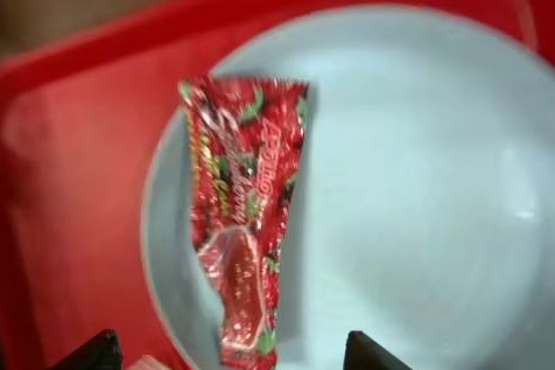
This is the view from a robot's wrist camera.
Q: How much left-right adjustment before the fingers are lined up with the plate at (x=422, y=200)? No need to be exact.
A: Right 3in.
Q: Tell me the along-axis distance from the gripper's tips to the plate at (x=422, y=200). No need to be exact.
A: Approximately 3in.
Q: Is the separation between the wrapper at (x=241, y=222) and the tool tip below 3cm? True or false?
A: False.
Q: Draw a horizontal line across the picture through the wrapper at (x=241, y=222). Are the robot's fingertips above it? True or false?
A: False.
